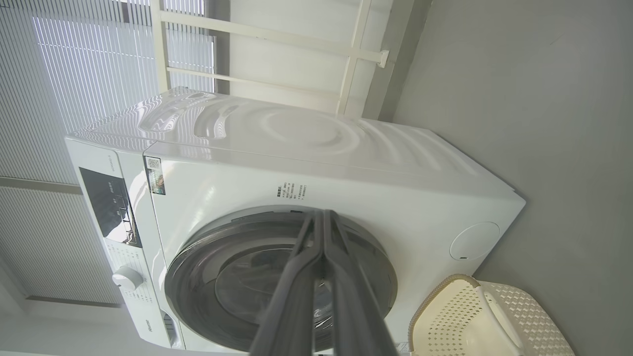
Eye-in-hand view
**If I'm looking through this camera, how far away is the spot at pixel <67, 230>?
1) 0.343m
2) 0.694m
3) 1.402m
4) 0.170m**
3

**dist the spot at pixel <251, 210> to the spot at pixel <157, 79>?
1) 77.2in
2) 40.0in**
2

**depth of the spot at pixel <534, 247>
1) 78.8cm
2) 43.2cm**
2

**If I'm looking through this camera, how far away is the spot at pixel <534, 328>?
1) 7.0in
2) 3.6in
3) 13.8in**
3

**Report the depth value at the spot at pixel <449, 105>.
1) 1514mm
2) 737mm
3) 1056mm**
2

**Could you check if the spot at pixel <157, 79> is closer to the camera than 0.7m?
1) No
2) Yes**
1

